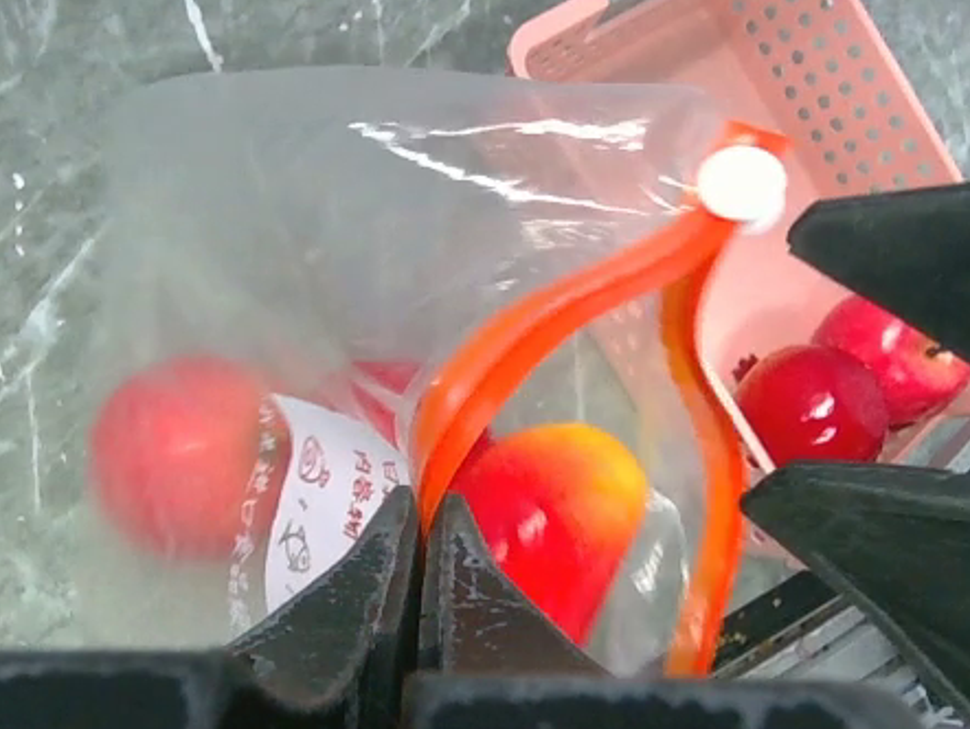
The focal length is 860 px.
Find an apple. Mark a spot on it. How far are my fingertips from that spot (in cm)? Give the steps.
Where the fingertips would meet: at (474, 512), depth ≈ 14.9 cm
Apple: at (920, 376), depth ≈ 45.1 cm
Forward = object depth - fingertip depth = 45.1 - 14.9 = 30.2 cm
Right of the fingertips ≈ 23.8 cm
Down from the fingertips ≈ -3.3 cm
Distance = sqrt(forward^2 + right^2 + down^2) = sqrt(30.2^2 + 23.8^2 + (-3.3)^2) = 38.6 cm
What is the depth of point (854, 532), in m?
0.139
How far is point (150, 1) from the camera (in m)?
0.398
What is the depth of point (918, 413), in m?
0.462
